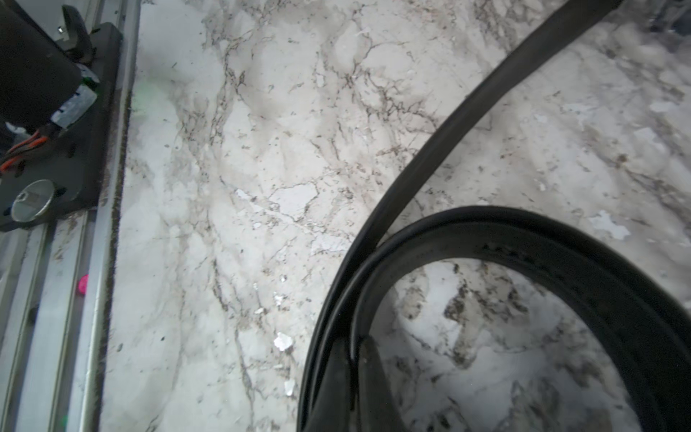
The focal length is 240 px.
How far is pixel (582, 259) from where the picture was taken? Answer: 10.4 cm
Of the two, pixel (133, 89) and pixel (338, 187), which one is farther back? Answer: pixel (133, 89)
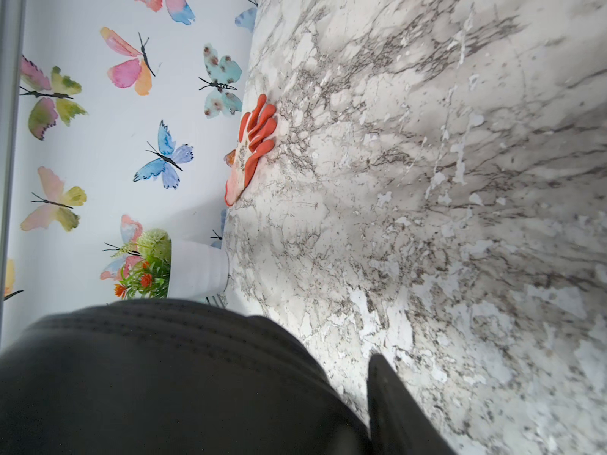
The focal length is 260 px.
How far is pixel (284, 24) from where the picture was taken? Answer: 43.2 cm
Of the two, pixel (16, 71) and pixel (53, 281), which one is farther back? Answer: pixel (53, 281)
